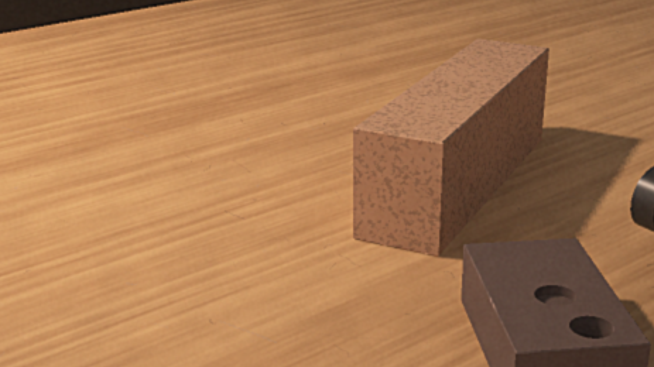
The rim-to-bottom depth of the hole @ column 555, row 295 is 4 mm.
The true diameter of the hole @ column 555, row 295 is 16 mm.
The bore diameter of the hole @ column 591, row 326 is 16 mm.
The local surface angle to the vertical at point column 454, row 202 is 0 degrees.
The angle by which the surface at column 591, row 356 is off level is 89 degrees.
